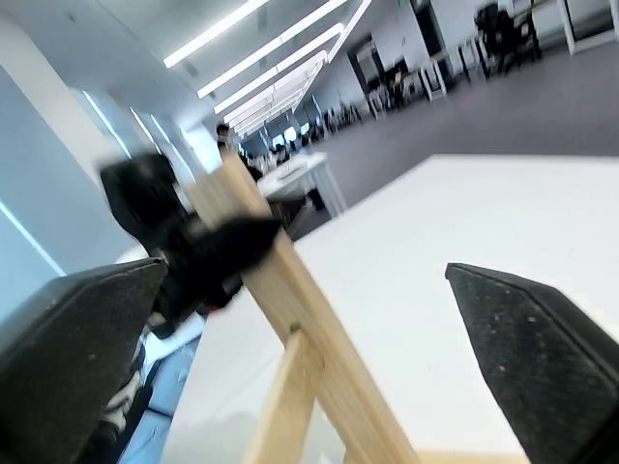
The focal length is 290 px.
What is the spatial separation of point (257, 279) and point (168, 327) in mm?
67

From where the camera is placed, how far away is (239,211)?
0.16 m

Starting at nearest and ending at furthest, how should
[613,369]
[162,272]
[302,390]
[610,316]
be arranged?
[613,369], [162,272], [302,390], [610,316]

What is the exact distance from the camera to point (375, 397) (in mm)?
176

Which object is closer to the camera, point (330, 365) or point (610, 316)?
point (330, 365)

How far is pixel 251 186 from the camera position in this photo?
16.5cm

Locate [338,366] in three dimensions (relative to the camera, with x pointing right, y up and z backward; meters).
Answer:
(0.017, -0.068, -0.167)

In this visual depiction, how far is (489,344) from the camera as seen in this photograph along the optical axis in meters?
0.07

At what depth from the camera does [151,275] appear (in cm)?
8.7

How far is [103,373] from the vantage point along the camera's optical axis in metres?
0.07

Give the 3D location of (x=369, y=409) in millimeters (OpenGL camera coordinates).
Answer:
(36, -94, -171)

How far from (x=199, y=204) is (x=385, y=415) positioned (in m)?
0.17

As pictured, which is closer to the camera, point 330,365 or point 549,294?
point 549,294

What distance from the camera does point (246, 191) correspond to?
0.16m

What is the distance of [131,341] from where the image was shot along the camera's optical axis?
0.08 meters

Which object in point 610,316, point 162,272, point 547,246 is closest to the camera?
point 162,272

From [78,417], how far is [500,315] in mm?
96

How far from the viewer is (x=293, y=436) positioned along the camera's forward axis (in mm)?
137

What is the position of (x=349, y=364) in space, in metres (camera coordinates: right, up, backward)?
(0.024, -0.067, -0.169)

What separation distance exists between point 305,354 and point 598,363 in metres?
0.13

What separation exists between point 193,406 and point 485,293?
1.428 ft

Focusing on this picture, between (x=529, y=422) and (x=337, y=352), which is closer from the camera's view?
(x=529, y=422)
